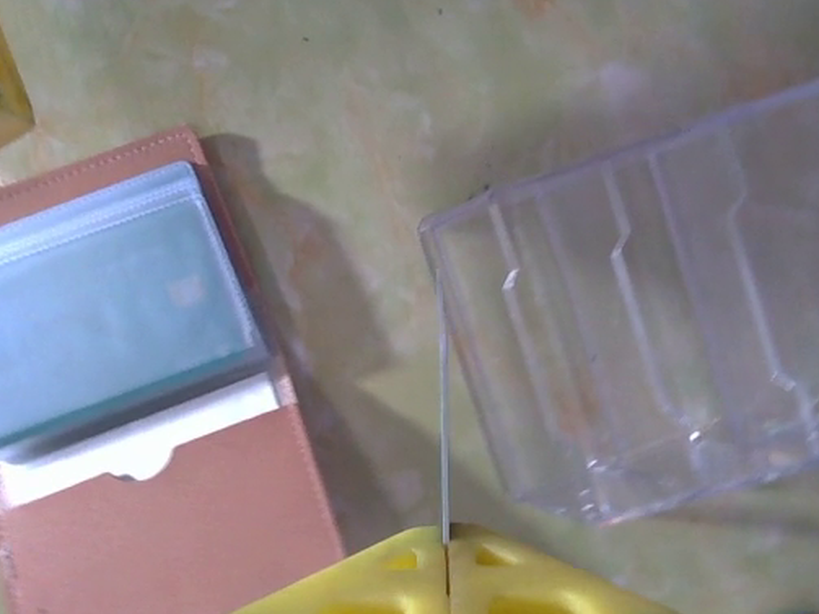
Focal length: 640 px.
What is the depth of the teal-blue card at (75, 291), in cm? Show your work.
Actual span: about 7.4 cm
Edges: (45, 211), (125, 424)
Apparent span = sqrt((125 - 45)^2 + (424 - 211)^2) = 228 px
Depth = focal length * actual span / apparent span = 640 * 7.4 / 228 = 20.8 cm
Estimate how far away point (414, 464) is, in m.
0.226
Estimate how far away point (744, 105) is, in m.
0.233
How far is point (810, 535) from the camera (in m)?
0.241
